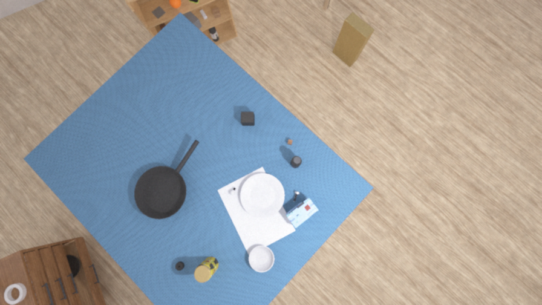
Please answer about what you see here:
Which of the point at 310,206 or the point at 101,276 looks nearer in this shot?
the point at 310,206

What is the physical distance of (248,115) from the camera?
4.095 ft

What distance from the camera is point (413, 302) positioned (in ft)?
6.689

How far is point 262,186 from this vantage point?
1256 millimetres

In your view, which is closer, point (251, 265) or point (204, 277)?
point (204, 277)

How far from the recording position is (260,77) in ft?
7.652

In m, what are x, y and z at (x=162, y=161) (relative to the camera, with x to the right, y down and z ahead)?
(-0.520, 0.042, 1.292)

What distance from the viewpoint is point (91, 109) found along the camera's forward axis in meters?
1.340

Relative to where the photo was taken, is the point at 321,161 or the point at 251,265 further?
the point at 321,161

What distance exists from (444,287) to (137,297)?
2357 mm

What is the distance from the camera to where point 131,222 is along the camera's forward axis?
1254 mm

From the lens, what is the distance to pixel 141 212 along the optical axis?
1.215m

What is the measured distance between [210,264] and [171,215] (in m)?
0.282

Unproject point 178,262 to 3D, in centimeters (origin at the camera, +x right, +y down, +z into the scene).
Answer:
(-41.4, 49.3, 120.5)

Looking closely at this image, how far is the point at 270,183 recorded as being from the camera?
125.3 centimetres

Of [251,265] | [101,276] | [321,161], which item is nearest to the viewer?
[251,265]

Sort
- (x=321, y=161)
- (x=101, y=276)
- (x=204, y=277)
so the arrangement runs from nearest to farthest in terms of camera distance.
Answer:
(x=204, y=277) → (x=321, y=161) → (x=101, y=276)

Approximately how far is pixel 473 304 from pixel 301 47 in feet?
7.980

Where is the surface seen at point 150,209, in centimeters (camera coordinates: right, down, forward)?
(-55.6, 26.5, 125.0)

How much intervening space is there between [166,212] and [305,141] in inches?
28.73

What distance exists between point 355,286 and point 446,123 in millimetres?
1509

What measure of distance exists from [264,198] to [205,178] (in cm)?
29.7

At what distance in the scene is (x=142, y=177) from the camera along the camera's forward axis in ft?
4.086
